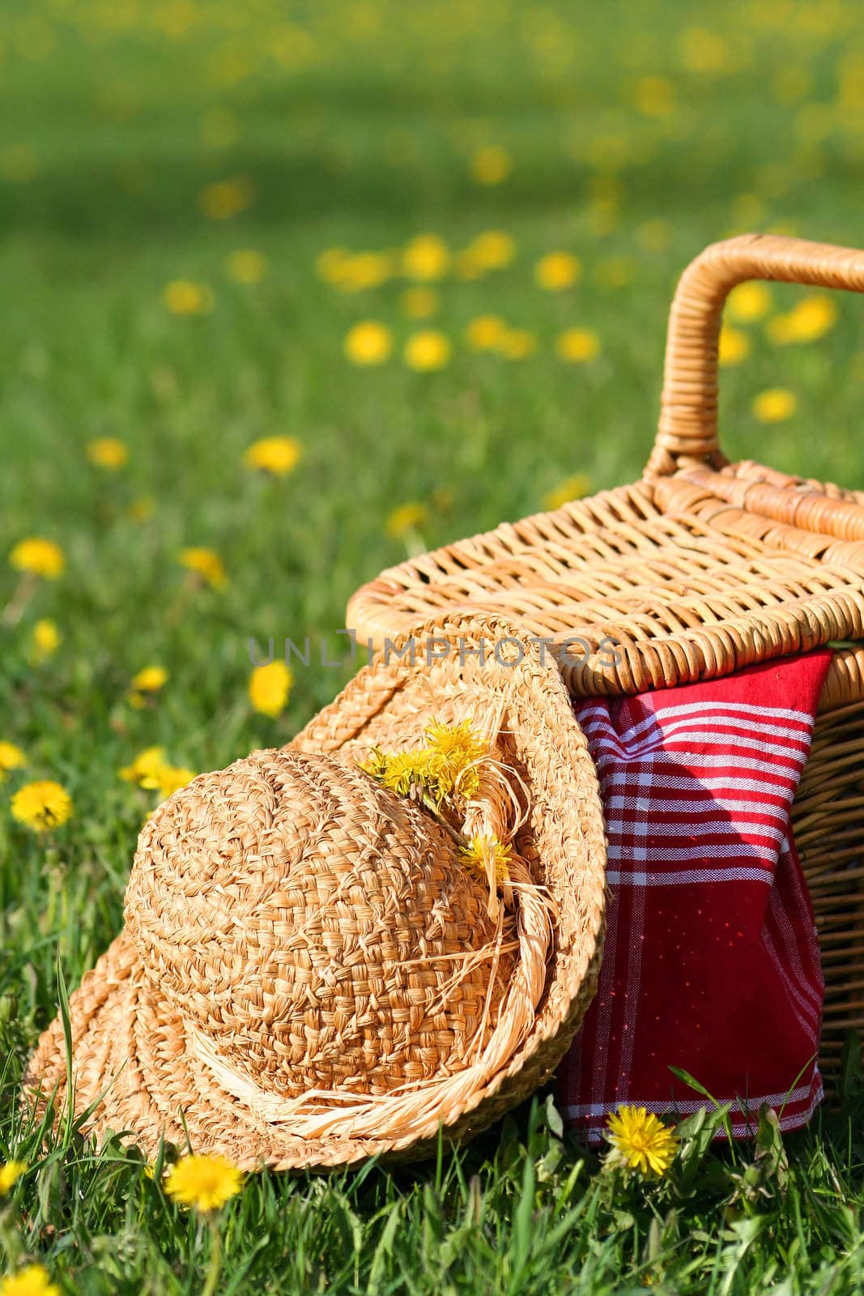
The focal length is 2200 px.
Prompt: How wide do my fingers need to spread to hold the yellow dandelion flower at <203, 1183>? (Unit: m)
Response: Approx. 0.038 m.

Prompt: I'd like the distance from the camera to the straw hat at <354, 923>. (Unit: m)
Response: Approx. 1.117 m.

Prompt: What's the depth of the red plaid cloth at <702, 904> in this frame? (Unit: m)
Response: Approx. 1.181 m.

Prompt: Looking at this photo, what's the depth of the yellow dandelion flower at <203, 1183>? (Unit: m)
Response: Approx. 1.065 m.

